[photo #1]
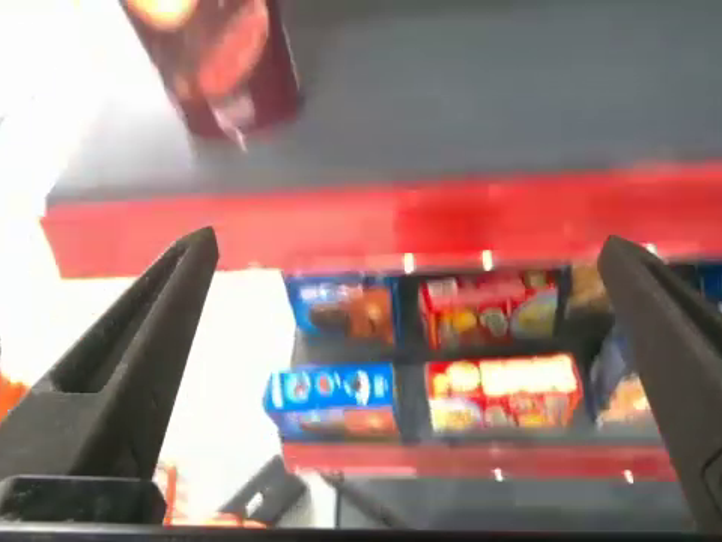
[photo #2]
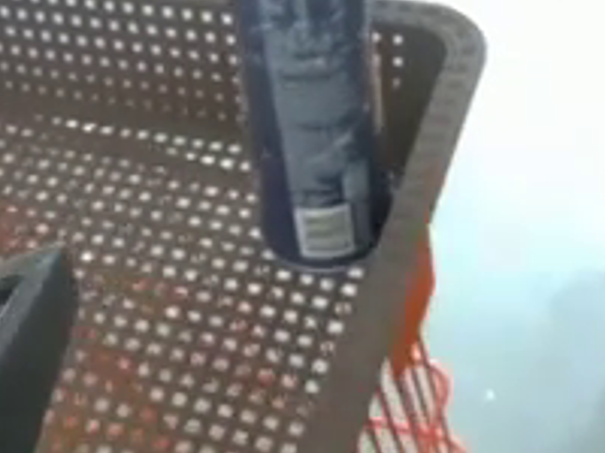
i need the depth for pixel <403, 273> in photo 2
~36.3 centimetres
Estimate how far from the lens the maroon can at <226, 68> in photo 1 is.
~21.3 centimetres
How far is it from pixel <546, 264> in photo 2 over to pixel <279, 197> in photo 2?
~109.6 centimetres
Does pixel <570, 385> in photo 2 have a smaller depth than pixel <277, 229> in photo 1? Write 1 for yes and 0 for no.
0
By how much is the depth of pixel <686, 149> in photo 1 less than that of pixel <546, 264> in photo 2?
126.0 centimetres
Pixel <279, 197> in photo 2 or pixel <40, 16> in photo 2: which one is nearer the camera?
Pixel <279, 197> in photo 2
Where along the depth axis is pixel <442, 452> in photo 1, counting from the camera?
~53.5 centimetres
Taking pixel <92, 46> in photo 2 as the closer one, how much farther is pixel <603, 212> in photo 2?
~96.4 centimetres
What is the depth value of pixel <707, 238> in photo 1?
~20.8 centimetres
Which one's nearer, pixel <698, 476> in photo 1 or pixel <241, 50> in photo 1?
Pixel <698, 476> in photo 1
